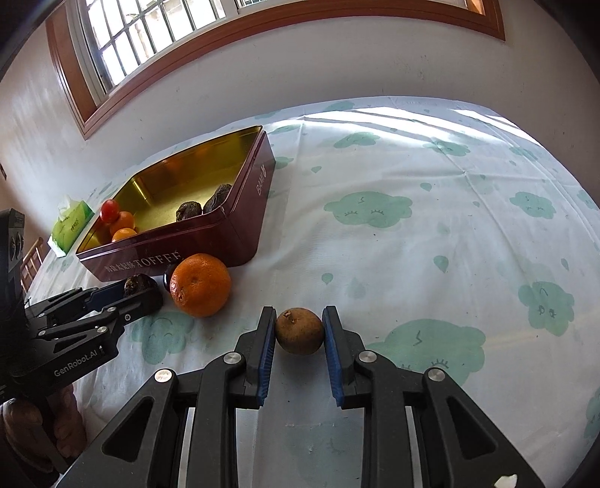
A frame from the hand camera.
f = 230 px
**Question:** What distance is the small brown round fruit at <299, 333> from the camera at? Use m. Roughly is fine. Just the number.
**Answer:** 0.10

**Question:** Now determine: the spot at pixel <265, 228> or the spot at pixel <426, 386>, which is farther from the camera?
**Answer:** spot at pixel <265, 228>

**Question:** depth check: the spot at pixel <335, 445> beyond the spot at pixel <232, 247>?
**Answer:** No

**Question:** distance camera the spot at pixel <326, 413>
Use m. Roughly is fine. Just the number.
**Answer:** 0.09

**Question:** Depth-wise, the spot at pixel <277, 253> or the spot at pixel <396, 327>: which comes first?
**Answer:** spot at pixel <396, 327>

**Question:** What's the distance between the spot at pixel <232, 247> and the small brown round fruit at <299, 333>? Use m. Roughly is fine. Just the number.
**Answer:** 0.09

